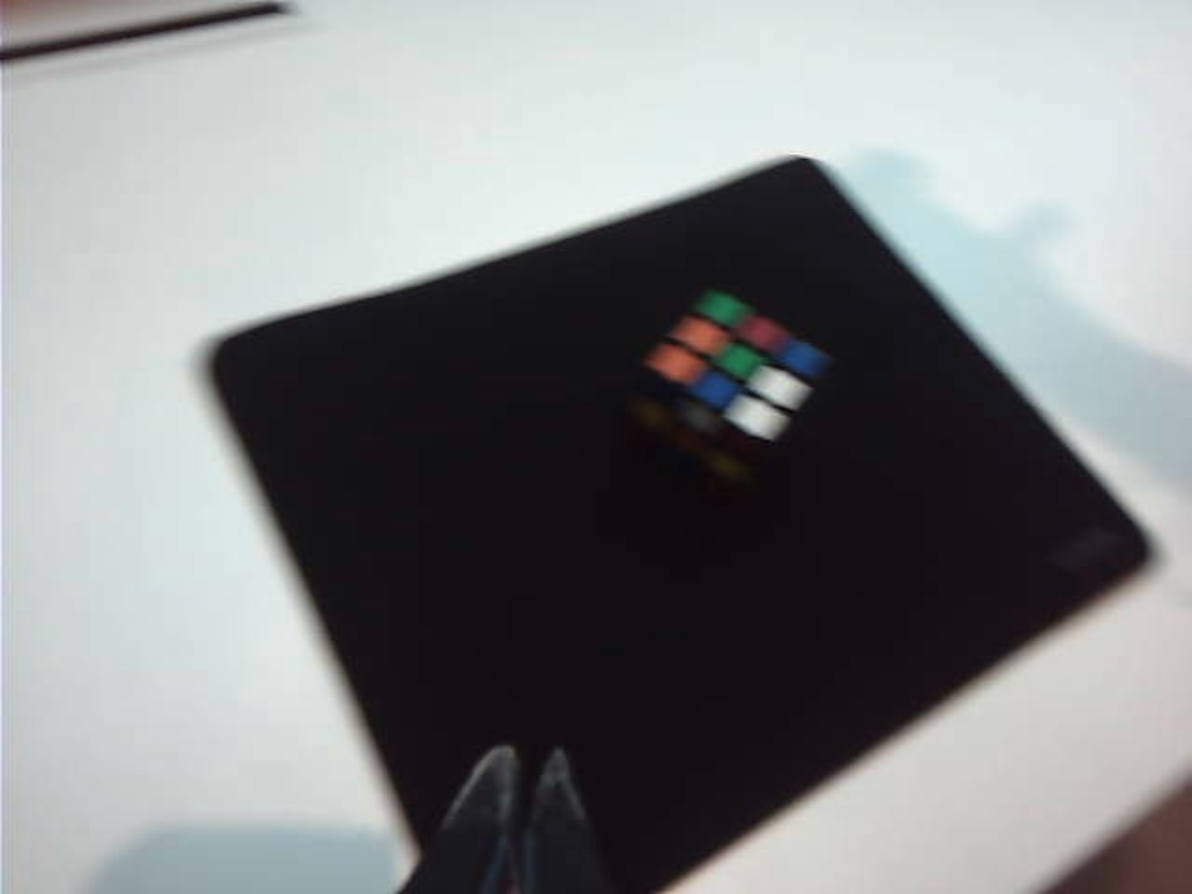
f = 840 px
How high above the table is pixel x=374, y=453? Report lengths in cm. About 0.0 cm.
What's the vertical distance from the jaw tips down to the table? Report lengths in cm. About 24.1 cm.
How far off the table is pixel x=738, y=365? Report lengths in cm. About 6.1 cm.
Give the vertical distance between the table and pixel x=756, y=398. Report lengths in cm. About 6.1 cm.
